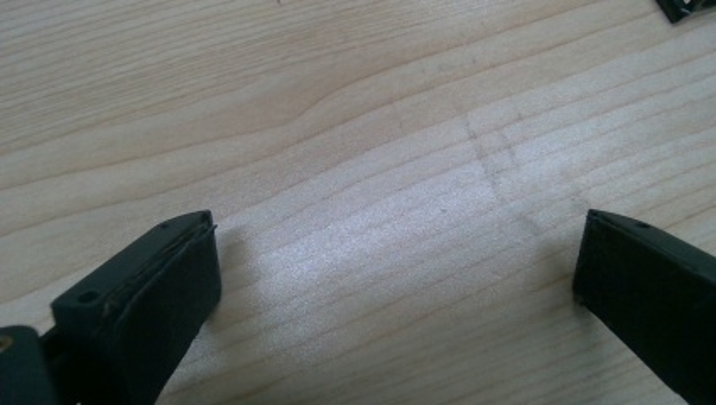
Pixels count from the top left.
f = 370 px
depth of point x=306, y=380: 9.5cm
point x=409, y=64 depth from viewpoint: 11.7cm
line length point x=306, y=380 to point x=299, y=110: 7.7cm
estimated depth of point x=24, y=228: 10.6cm
